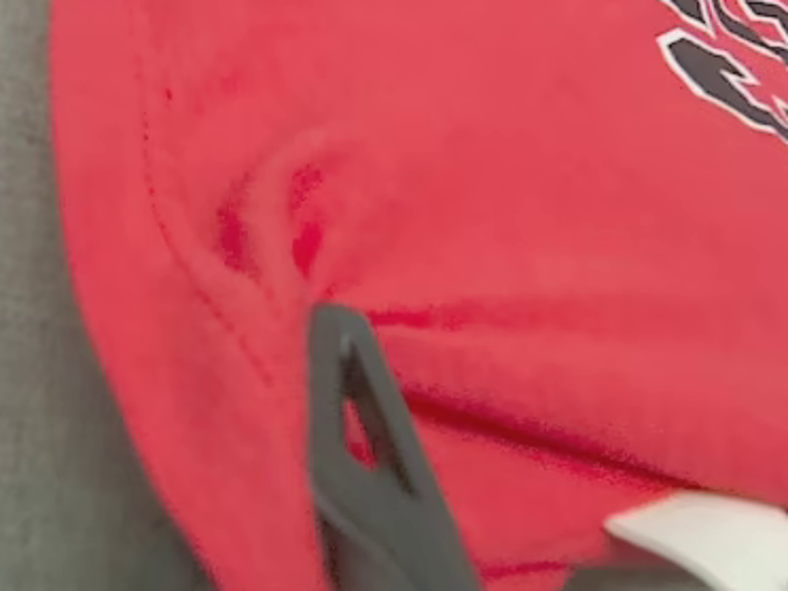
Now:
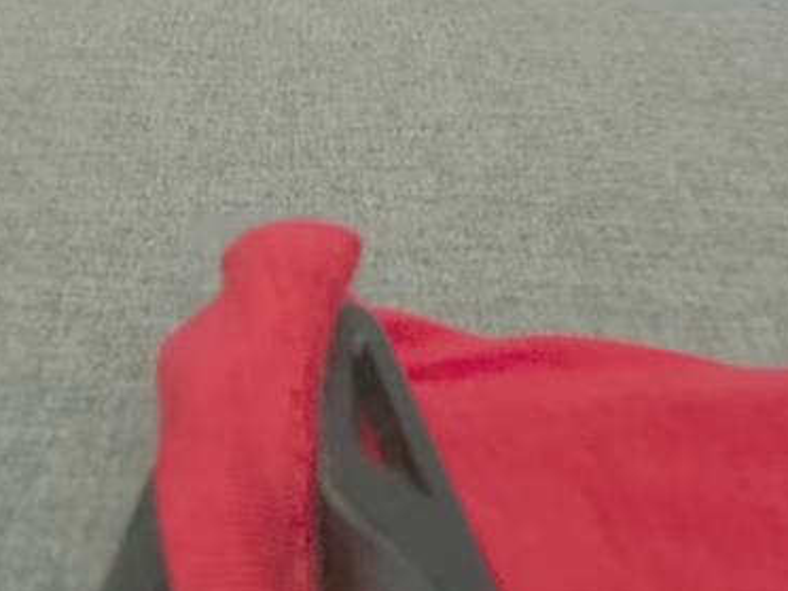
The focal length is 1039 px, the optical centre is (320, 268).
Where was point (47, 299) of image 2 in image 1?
out of view
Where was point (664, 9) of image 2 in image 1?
out of view
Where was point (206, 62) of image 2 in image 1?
out of view
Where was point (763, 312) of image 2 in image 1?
out of view
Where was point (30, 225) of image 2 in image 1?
out of view
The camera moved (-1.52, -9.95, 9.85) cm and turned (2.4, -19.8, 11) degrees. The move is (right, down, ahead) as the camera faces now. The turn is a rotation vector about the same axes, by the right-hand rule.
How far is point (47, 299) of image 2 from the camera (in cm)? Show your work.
In image 1: out of view, so can't triangulate
Depth ≈ 13.2 cm
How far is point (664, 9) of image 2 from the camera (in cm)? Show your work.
In image 1: out of view, so can't triangulate
Depth ≈ 20.1 cm
